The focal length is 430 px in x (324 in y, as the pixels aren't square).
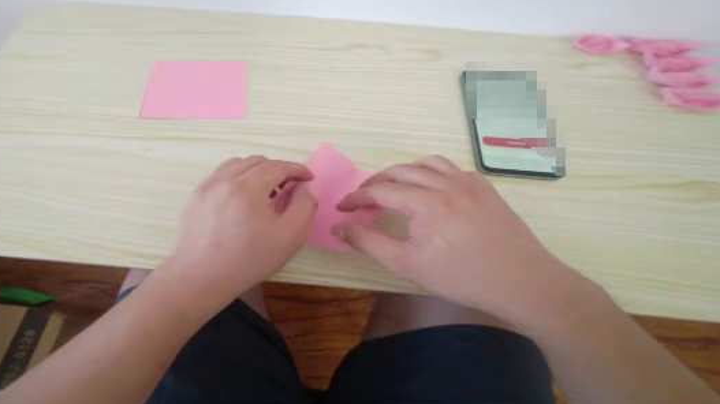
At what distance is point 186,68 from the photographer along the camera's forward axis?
40.4cm

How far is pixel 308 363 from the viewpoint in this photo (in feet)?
3.066

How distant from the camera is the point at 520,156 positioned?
1.390ft

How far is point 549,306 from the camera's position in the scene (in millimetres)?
261

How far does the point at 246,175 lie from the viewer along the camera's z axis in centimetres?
28.7

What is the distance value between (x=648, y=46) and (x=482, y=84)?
22.5 cm

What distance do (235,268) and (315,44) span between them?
0.346 metres

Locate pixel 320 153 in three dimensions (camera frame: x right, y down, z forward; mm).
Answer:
(-36, -56, 372)

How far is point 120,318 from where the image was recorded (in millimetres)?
266

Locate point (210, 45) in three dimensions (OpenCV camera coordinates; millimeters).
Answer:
(-163, -228, 426)

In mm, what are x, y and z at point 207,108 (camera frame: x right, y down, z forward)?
(-149, -121, 392)

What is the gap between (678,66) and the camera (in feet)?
1.783

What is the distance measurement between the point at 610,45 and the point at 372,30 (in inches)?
10.75

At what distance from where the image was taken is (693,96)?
510mm

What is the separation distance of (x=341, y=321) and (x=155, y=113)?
2.682 ft

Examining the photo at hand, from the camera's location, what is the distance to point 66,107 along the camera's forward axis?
35.9 centimetres
